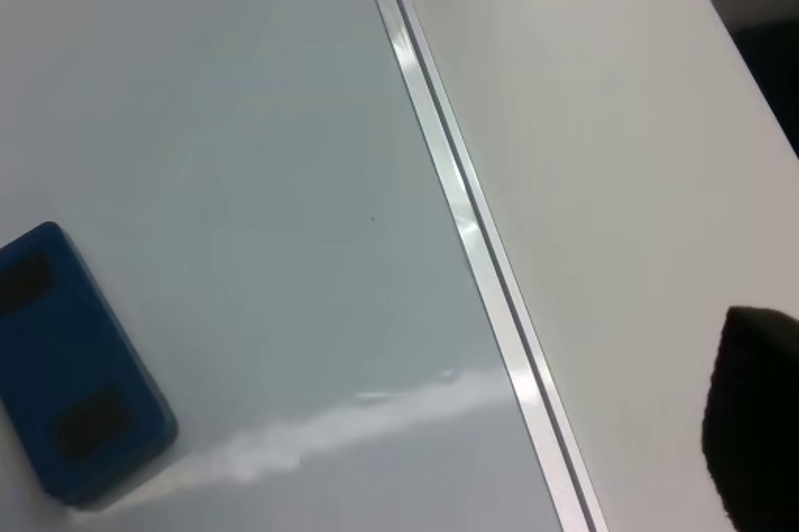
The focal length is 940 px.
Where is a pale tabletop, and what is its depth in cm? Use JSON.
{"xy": [612, 75], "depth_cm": 45.5}
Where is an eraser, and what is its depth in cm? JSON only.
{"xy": [63, 361], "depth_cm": 39.5}
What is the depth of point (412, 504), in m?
0.38
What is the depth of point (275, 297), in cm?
42.5
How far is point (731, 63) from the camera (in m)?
0.45
